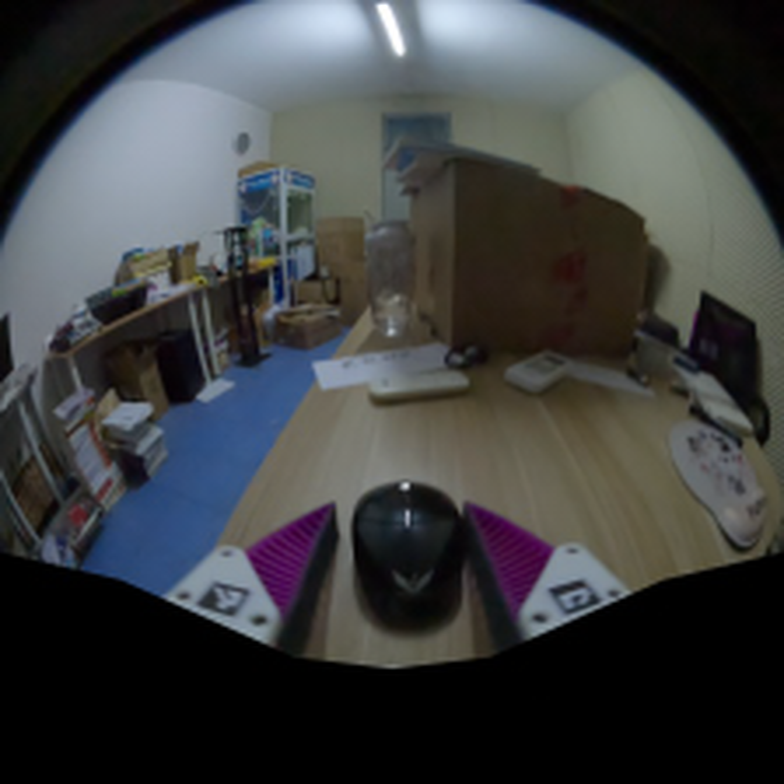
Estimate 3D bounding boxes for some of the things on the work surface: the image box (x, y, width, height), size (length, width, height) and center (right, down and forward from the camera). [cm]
- black computer mouse: [354, 480, 112, 146], [7.9, 6.2, 4.2], [1.0, 9.4, 16.0] cm

